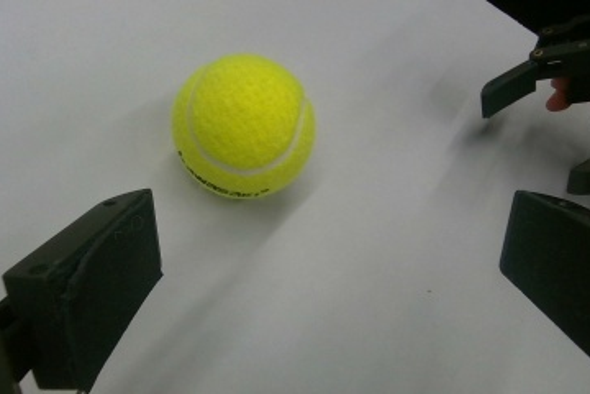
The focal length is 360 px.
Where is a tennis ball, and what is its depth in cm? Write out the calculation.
Pixel: (243, 125)
Edge pixels: (211, 62), (276, 191)
Apparent span = sqrt((276 - 211)**2 + (191 - 62)**2) = 144 px
Physical span ~ 6.1 cm
Depth = focal length * physical span / apparent span = 360 * 6.1 / 144 = 15.2 cm
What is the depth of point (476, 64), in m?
0.324
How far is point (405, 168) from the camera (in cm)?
23.9
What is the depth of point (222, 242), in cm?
17.6
